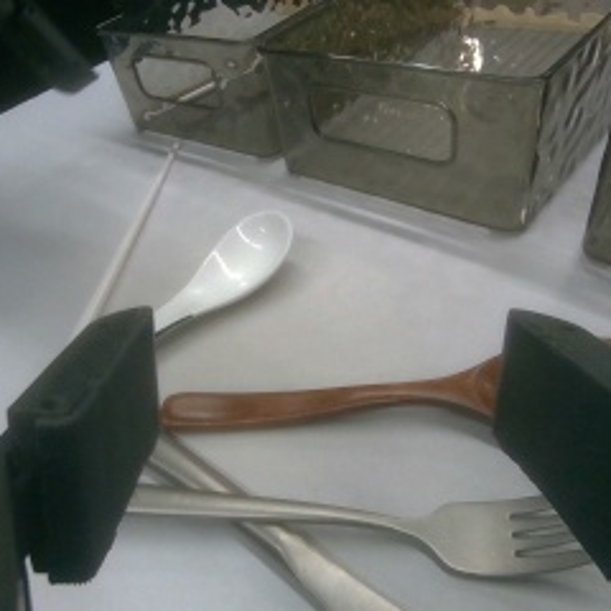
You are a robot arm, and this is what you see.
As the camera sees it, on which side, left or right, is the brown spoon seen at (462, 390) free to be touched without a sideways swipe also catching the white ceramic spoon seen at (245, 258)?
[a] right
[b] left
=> a
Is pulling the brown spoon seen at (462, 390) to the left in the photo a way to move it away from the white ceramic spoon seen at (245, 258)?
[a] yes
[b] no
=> b
